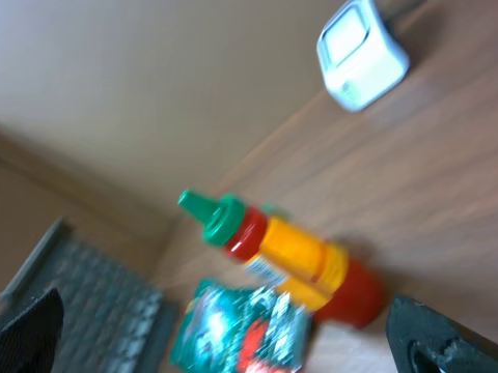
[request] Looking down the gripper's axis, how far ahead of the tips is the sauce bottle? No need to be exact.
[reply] Roughly 129 millimetres ahead of the tips.
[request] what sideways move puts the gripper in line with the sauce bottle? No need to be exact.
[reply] Roughly 56 millimetres to the right.
